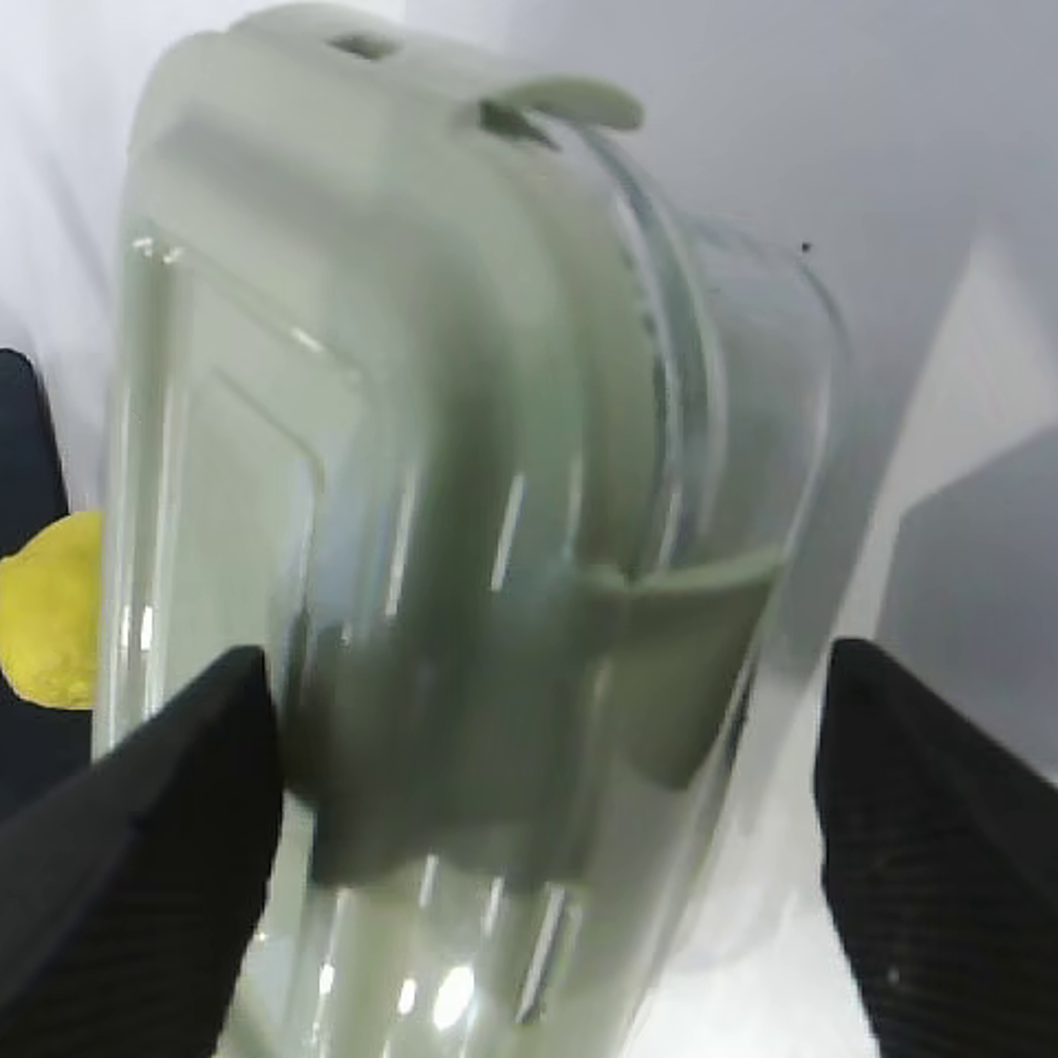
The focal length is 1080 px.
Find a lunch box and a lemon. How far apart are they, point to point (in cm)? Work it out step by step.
Lunch box: pixel (459, 552), depth ≈ 9.0 cm
Lemon: pixel (45, 613), depth ≈ 26.6 cm
Difference in the image plane ≈ 11.9 cm
Depth difference = 26.6 - 9.0 = 17.6 cm
Straight-line distance = √(difference in the image plane² + depth difference²) = √(11.9² + 17.6²) = 21.2 cm
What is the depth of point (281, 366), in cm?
10.9
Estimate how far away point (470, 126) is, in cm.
9.3
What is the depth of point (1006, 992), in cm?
7.4
